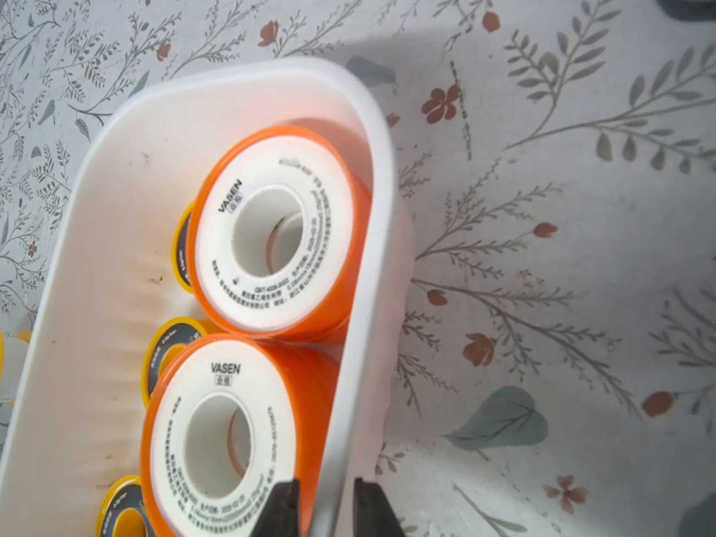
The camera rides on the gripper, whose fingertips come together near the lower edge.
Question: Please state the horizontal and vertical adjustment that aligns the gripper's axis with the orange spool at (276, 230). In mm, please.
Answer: left 20, up 45

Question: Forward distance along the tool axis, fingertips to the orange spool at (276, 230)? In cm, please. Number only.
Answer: 7.7

